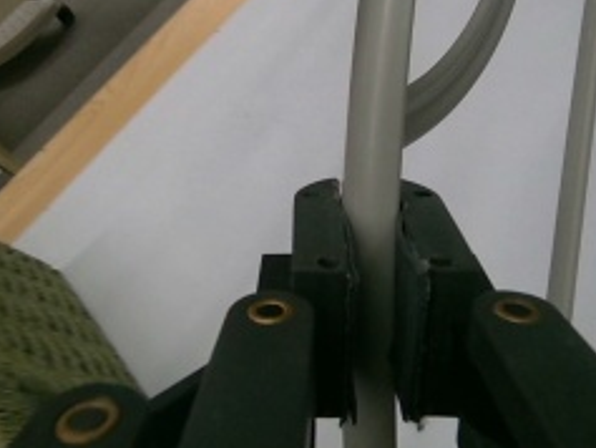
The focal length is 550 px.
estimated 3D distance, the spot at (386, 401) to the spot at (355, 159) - 0.041 metres
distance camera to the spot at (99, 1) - 1.742 metres
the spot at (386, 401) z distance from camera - 0.093 metres
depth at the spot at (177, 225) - 0.365 metres
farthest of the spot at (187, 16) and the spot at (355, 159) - the spot at (187, 16)
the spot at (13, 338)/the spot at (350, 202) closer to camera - the spot at (350, 202)
